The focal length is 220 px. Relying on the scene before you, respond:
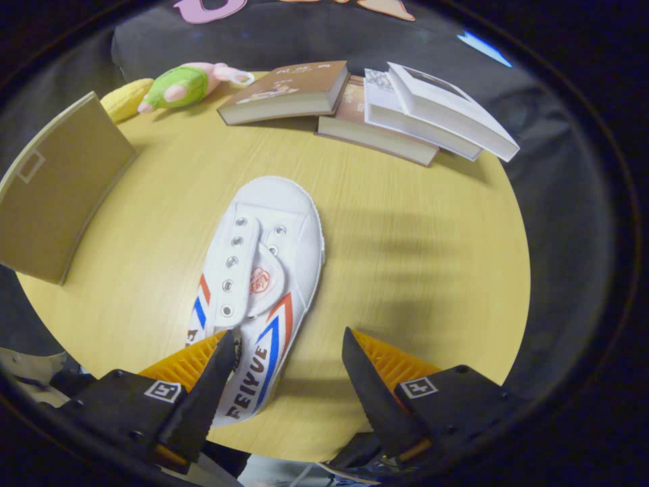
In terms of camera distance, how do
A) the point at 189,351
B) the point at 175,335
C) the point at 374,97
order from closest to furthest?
the point at 189,351
the point at 175,335
the point at 374,97

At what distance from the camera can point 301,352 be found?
6.97 inches

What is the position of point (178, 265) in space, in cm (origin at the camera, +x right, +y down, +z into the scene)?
(-14.9, 2.5, 19.3)

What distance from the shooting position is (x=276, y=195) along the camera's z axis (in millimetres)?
180

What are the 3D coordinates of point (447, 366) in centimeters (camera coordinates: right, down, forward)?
(14.6, 15.2, 18.4)

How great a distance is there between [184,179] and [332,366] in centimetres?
29.9

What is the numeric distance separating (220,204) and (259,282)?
0.428 feet

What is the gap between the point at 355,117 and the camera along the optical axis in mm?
252

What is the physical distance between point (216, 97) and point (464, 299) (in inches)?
22.27

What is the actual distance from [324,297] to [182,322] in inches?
5.69

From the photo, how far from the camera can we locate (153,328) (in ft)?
0.54

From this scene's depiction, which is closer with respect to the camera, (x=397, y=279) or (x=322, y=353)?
(x=322, y=353)

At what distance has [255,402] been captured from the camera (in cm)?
11.8

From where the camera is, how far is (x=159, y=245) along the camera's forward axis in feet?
0.65

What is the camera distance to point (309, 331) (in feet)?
0.61

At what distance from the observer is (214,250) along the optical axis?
0.510ft

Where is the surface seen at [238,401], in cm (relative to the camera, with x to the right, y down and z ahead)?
(-5.7, 13.3, 11.3)

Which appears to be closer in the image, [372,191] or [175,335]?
[175,335]

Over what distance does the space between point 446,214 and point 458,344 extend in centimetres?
17.6

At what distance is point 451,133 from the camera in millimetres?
216

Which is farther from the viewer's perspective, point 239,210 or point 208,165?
point 208,165

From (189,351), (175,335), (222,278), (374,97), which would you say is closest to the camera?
(189,351)

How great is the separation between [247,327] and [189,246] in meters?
0.12
